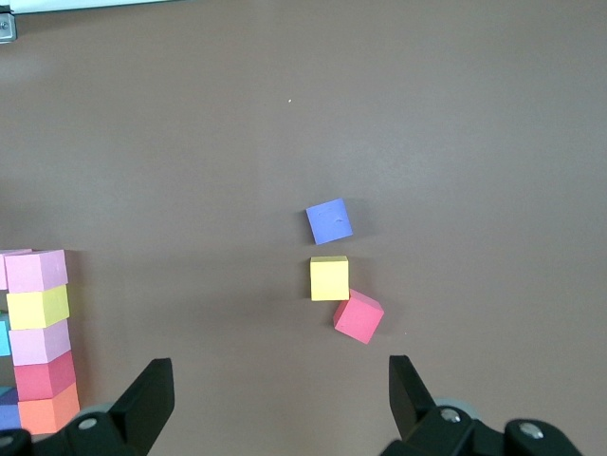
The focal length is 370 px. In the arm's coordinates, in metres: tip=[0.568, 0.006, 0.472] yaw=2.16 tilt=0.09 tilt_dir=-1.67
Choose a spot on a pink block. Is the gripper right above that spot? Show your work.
Pink block: pixel (357, 318)
Going straight down, the gripper lands at: (315, 247)
Error right in the picture ≈ 0.066 m
Error up in the picture ≈ -0.110 m
Picture right, in the arm's axes = (cos(yaw), sin(yaw)) = (cos(2.16), sin(2.16)) = (-0.556, 0.831)
Picture up, in the arm's axes = (-sin(yaw), cos(yaw)) = (-0.831, -0.556)
Move = error right × picture right + error up × picture up = 0.066 × (-0.556, 0.831) + (-0.110) × (-0.831, -0.556) = (0.055, 0.116) m
Target = tip + move = (0.568, 0.006) + (0.055, 0.116) = (0.623, 0.122) m
Length of the move = √(0.055² + 0.116²) = 0.128 m
Lined up (within 0.02 m)? 0.128 ≥ 0.02, so no
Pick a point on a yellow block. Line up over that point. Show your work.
Yellow block: pixel (329, 275)
Going straight down, the gripper lands at: (315, 247)
Error right in the picture ≈ 0.023 m
Error up in the picture ≈ -0.038 m
Picture right, in the arm's axes = (cos(yaw), sin(yaw)) = (cos(2.16), sin(2.16)) = (-0.556, 0.831)
Picture up, in the arm's axes = (-sin(yaw), cos(yaw)) = (-0.831, -0.556)
Move = error right × picture right + error up × picture up = 0.023 × (-0.556, 0.831) + (-0.038) × (-0.831, -0.556) = (0.019, 0.040) m
Target = tip + move = (0.568, 0.006) + (0.019, 0.040) = (0.587, 0.046) m
Length of the move = √(0.019² + 0.040²) = 0.044 m
Lined up already (within 0.02 m)? 0.044 ≥ 0.02, so no
